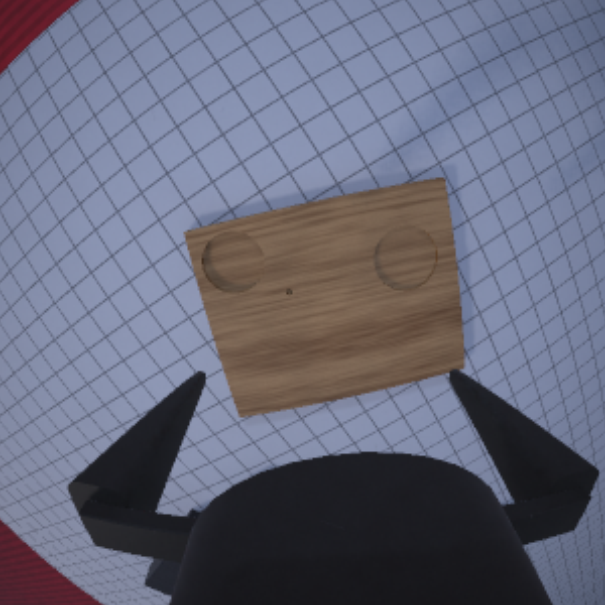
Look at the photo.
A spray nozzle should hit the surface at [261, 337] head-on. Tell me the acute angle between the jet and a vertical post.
0°.
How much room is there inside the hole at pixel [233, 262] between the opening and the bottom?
0.2in.
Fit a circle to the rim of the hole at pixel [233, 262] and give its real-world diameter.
1.5in.
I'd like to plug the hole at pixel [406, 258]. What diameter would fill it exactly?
1.6in.
